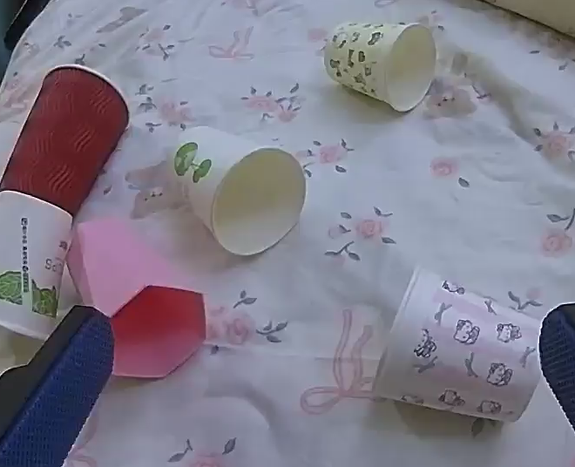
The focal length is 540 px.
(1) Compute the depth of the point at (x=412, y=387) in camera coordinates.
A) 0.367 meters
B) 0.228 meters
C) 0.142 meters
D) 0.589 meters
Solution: B) 0.228 meters
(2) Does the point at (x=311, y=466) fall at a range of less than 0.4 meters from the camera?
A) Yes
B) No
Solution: A) Yes
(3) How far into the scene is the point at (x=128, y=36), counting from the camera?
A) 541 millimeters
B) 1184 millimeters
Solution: A) 541 millimeters
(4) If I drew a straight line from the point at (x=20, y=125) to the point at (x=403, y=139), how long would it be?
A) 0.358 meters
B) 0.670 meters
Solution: A) 0.358 meters
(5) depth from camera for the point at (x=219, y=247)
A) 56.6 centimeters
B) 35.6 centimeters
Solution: B) 35.6 centimeters
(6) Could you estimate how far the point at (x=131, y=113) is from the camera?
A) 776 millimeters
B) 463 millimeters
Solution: B) 463 millimeters
